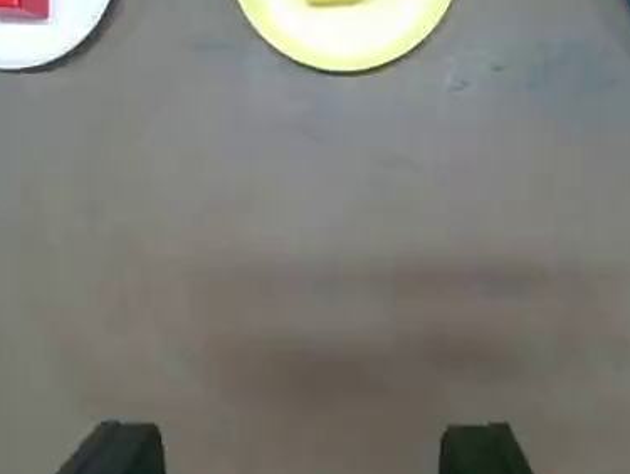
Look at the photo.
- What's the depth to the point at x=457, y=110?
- Maybe 0.537 m.
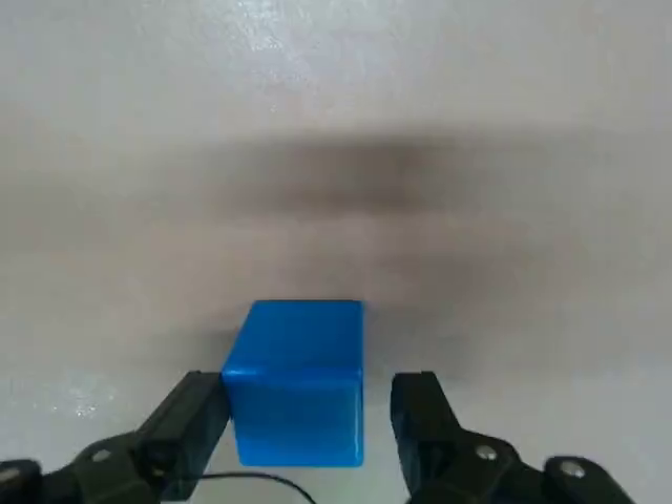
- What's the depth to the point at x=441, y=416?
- Maybe 0.114 m.
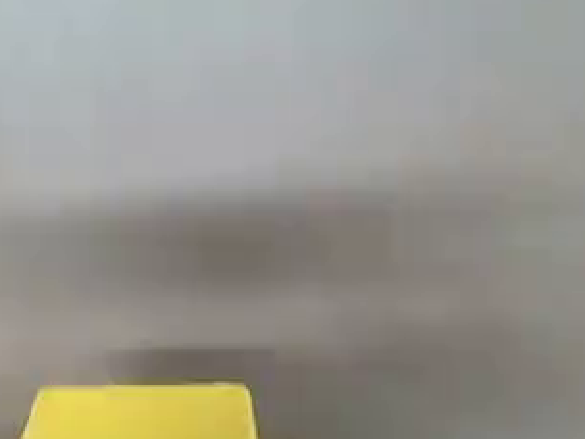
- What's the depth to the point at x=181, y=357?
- Maybe 0.237 m.
